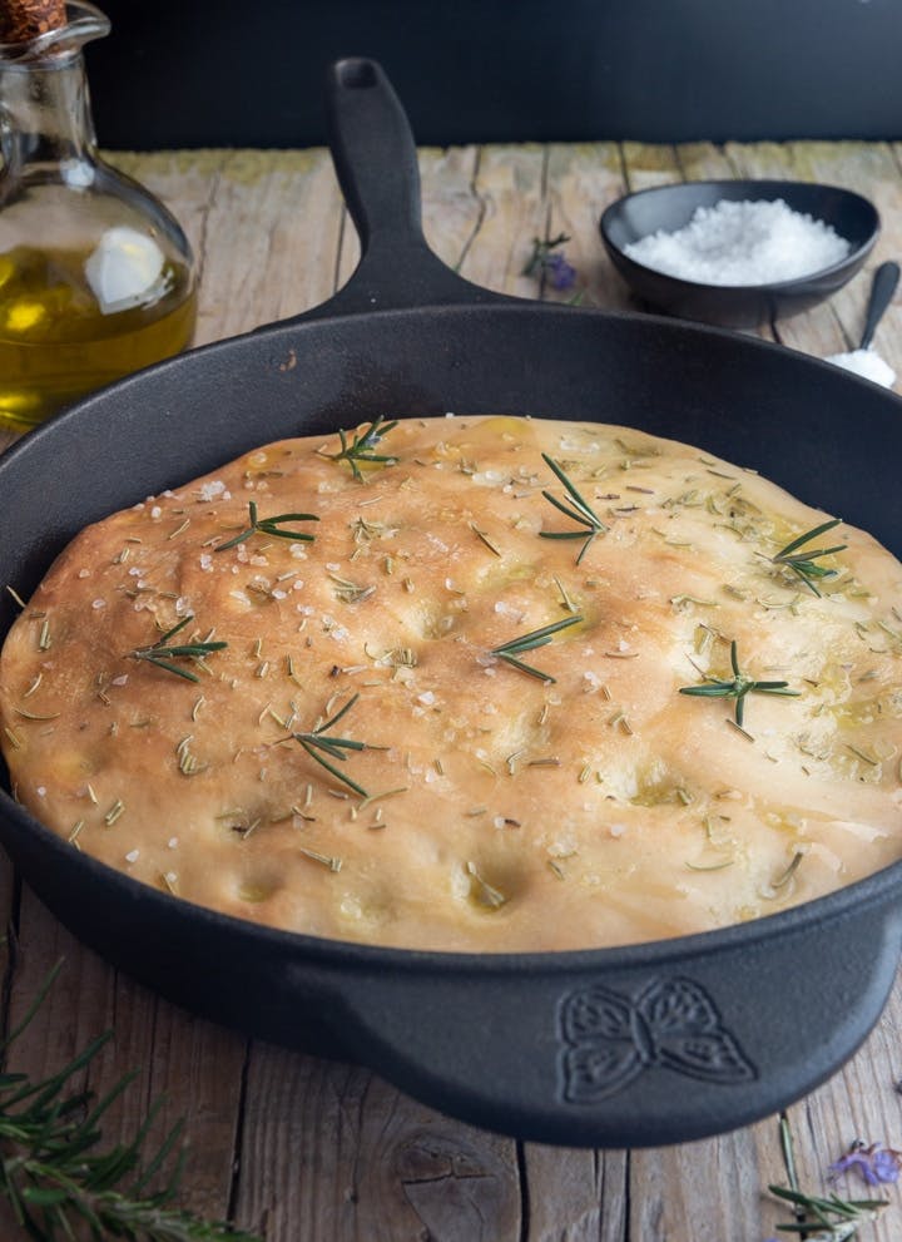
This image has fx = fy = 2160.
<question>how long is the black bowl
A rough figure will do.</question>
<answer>107 millimetres.</answer>
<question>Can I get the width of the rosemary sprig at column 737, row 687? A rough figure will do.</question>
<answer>32 millimetres.</answer>
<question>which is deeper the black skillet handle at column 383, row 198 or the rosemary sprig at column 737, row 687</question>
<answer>The black skillet handle.</answer>
